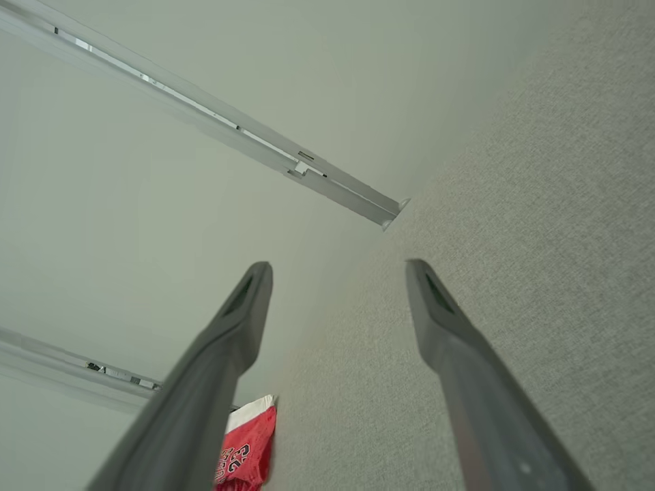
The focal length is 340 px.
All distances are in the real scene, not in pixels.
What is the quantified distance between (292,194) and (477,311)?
0.611 meters

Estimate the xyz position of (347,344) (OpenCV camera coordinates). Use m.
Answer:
(0.025, 0.120, 0.412)

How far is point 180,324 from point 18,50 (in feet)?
2.600

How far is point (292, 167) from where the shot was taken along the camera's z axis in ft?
2.503

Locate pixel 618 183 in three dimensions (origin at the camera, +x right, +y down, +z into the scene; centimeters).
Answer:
(17.1, -3.6, 19.3)

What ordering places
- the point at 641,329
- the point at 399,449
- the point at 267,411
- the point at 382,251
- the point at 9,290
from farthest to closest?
the point at 9,290 > the point at 267,411 > the point at 382,251 > the point at 399,449 > the point at 641,329

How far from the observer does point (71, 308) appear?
3.496 ft

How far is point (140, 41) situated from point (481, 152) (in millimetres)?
657

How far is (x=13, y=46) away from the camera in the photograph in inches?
24.63

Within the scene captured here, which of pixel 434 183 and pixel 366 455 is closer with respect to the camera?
pixel 366 455

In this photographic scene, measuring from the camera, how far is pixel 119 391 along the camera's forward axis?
3.804 ft

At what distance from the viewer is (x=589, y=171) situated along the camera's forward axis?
0.215 m

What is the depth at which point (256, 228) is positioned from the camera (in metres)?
0.862

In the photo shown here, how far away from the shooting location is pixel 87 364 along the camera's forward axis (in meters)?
1.194

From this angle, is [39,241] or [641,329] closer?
[641,329]

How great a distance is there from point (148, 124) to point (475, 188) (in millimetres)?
691

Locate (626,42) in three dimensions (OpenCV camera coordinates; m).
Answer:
(0.215, -0.146, 0.232)

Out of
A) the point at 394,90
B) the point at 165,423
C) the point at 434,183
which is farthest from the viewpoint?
the point at 394,90

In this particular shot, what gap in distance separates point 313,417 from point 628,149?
393 mm

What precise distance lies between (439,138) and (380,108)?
0.142 m

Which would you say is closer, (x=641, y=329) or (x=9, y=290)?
(x=641, y=329)

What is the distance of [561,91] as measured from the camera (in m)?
0.272

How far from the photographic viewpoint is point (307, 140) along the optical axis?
0.724 m
